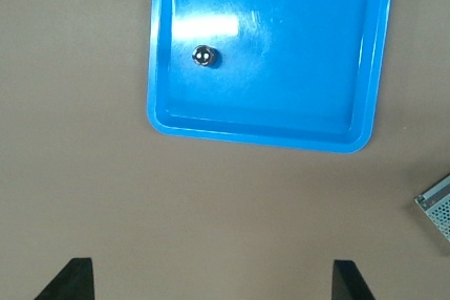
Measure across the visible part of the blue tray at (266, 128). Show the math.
Physical span ≈ 33.7 cm
Edge pixels: (149, 38), (382, 61)
Span in pixels = √((382 - 149)² + (61 - 38)²) = 234 px
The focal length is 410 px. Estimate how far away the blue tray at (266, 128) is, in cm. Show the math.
Distance from the camera = focal length · physical span / span in pixels = 410 · 33.7 / 234 = 59.0 cm
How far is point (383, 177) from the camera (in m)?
0.624
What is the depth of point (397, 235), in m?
0.638
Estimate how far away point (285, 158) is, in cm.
63.3
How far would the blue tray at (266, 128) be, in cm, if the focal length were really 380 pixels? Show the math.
Distance from the camera = focal length · physical span / span in pixels = 380 · 33.7 / 234 = 54.7 cm
